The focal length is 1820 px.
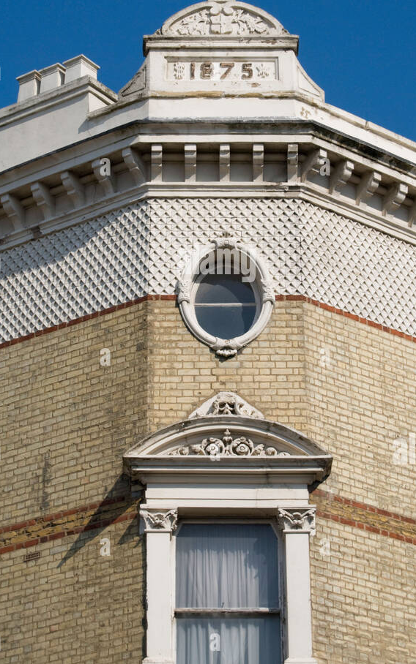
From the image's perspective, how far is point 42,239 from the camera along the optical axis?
2429cm

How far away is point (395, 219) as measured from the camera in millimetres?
24402

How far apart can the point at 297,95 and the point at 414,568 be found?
20.5 feet

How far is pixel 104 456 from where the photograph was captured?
22102 mm

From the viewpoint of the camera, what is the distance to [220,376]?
22.2 m

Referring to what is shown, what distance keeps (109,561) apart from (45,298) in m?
4.06

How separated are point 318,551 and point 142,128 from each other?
5.92 meters

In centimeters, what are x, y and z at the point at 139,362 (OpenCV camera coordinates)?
(-84, 37, 2241)

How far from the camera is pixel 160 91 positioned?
23.6m

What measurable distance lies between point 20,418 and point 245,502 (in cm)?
352

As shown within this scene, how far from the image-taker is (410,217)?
2454cm

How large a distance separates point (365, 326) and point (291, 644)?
15.3 feet

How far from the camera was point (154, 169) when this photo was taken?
23405 mm

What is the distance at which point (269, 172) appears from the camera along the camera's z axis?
77.0 feet

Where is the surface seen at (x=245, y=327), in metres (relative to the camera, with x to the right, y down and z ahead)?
(0.47, -0.06, 22.78)

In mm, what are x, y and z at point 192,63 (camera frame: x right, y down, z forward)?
(-208, -3534, 23875)

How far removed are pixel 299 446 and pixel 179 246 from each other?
10.6ft

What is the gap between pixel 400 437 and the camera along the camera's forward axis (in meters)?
23.0
